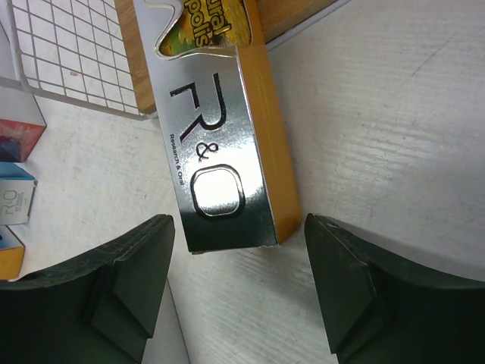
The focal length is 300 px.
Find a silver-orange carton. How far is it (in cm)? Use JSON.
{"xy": [220, 144], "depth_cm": 12.4}
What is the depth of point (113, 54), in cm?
19.3
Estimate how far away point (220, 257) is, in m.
0.180
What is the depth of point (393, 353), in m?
0.070
